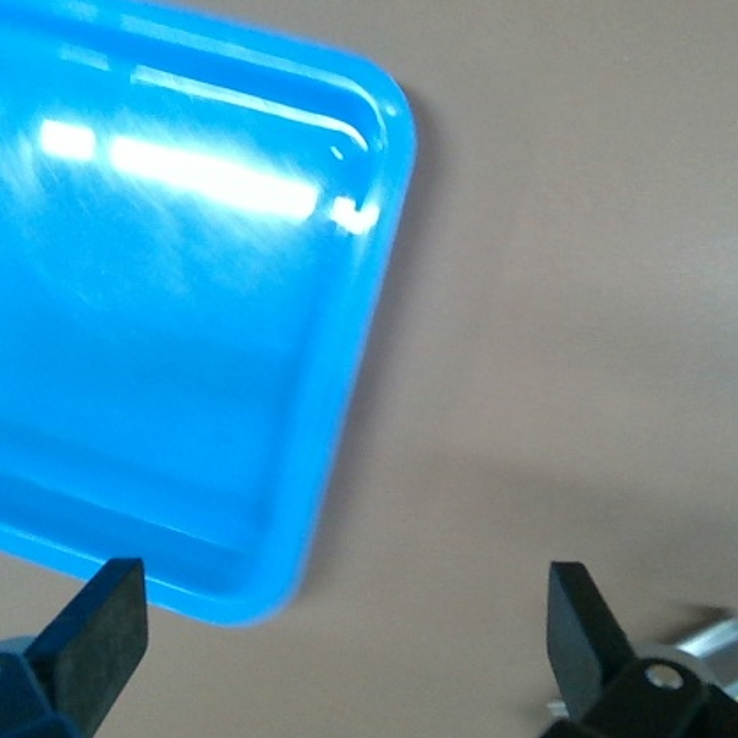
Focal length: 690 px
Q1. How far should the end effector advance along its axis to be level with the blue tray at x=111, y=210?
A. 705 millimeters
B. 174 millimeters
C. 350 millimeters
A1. B

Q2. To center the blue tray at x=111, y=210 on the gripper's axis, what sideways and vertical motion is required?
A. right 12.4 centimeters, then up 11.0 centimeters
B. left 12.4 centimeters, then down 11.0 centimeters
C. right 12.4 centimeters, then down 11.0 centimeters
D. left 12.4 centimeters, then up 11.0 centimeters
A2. D

